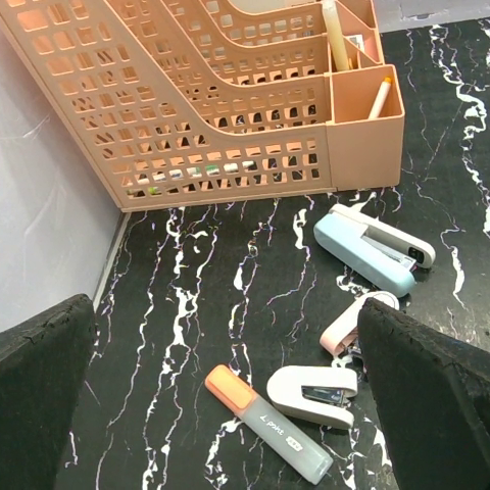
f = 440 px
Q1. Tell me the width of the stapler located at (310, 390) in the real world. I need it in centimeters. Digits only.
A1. 3.9

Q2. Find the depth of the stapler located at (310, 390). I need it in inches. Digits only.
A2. 13.1

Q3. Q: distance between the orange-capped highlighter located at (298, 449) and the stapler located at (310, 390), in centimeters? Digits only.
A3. 4.3

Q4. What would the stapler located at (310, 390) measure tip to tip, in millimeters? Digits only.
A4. 59

